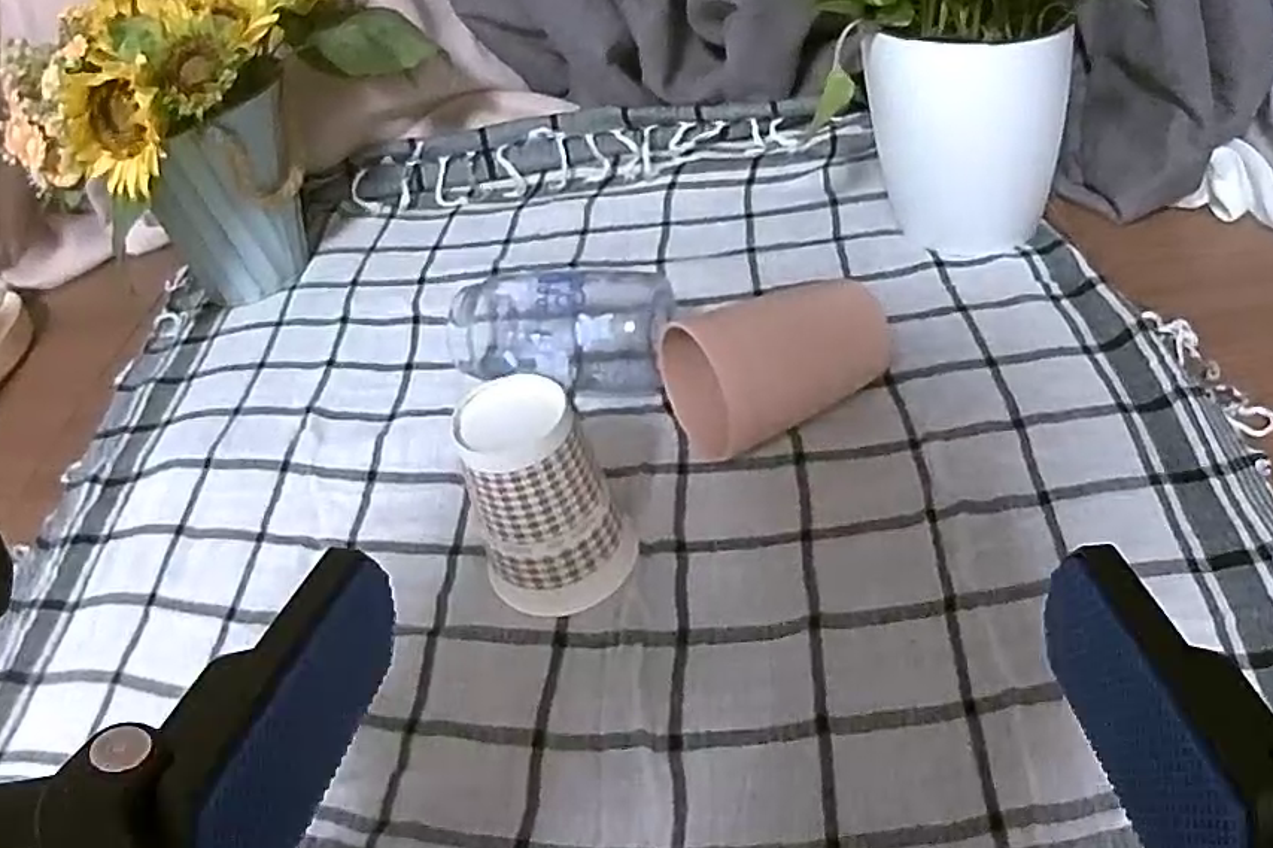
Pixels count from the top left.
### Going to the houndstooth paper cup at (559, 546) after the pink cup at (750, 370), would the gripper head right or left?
Left.

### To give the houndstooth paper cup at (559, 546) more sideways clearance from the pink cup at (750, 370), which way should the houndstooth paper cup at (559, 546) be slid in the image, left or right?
Left.

